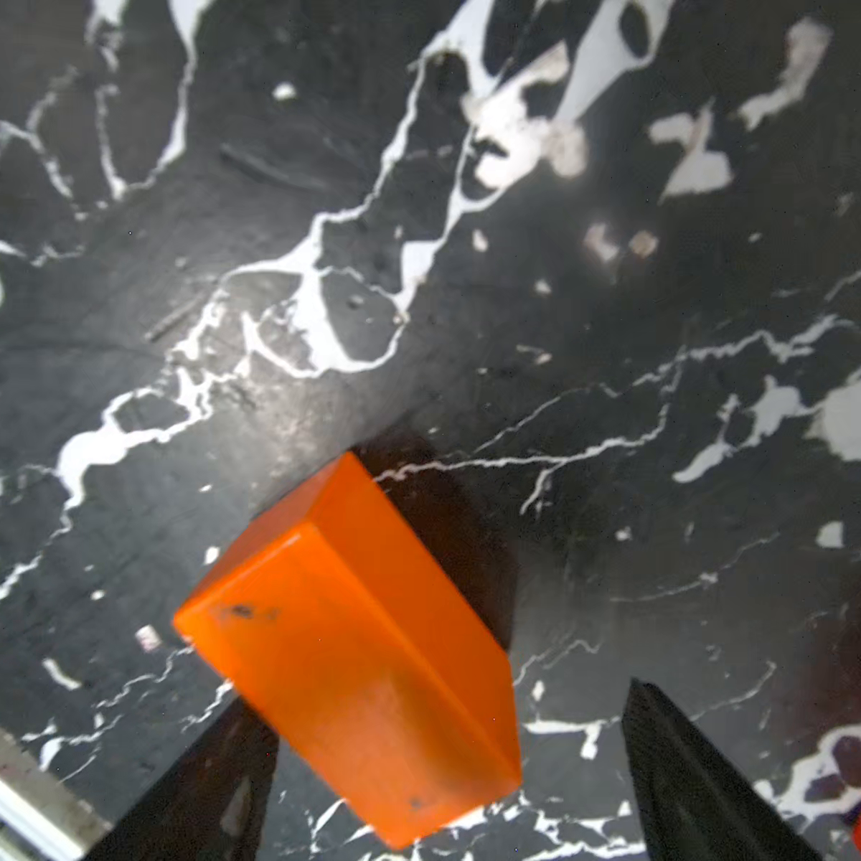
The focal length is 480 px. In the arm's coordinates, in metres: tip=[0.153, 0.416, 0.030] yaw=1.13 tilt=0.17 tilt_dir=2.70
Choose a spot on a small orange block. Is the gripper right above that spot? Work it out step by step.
Small orange block: pixel (326, 614)
Going straight down, the gripper lands at: (480, 715)
Offset right in the image ≈ -0.024 m
Offset up in the image ≈ 0.032 m
Image right, in the arm's axes = (cos(yaw), sin(yaw)) = (cos(1.13), sin(1.13)) = (0.427, 0.904)
Image up, in the arm's axes = (-sin(yaw), cos(yaw)) = (-0.904, 0.427)
Move = offset right × image right + offset up × image up = -0.024 × (0.427, 0.904) + 0.032 × (-0.904, 0.427) = (-0.039, -0.008) m
Target = tip + move = (0.153, 0.416) + (-0.039, -0.008) = (0.114, 0.408) m
Length of the move = √((-0.039)² + (-0.008)²) = 0.040 m
Lined up (within 0.02 m)? 0.040 ≥ 0.02, so no
